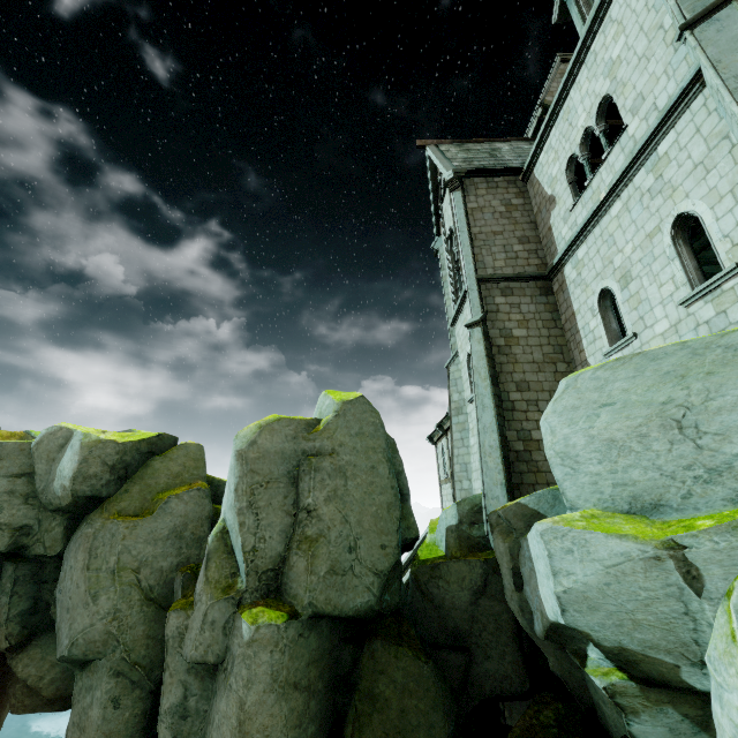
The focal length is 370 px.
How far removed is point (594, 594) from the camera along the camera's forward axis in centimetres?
557

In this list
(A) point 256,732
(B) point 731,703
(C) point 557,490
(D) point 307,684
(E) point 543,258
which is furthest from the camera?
(E) point 543,258

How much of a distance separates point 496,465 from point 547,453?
4086 millimetres

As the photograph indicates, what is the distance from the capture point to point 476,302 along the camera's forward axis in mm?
14383

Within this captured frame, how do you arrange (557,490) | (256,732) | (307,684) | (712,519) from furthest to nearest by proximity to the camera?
(557,490)
(307,684)
(256,732)
(712,519)

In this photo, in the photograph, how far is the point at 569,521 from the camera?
6.09 meters

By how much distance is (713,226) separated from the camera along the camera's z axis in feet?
25.7

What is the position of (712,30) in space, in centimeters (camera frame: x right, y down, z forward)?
(680, -671, 731)

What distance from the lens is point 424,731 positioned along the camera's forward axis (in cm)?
723

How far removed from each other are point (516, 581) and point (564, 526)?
371 cm

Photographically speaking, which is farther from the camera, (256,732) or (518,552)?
(518,552)

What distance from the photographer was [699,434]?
19.4 feet

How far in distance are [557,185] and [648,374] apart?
10.1 meters

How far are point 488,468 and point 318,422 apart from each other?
5.80 meters

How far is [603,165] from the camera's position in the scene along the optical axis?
1130 cm

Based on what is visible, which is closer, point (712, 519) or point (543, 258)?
point (712, 519)

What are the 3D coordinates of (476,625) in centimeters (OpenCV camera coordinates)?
(290, 690, 993)

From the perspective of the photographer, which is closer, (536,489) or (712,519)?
(712,519)

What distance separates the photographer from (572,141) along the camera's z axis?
12.9 metres

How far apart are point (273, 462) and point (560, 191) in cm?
1384

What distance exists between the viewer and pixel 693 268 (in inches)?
335

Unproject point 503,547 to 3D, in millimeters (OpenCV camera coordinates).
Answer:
(3345, 4436, 9188)

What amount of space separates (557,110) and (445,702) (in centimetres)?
1839
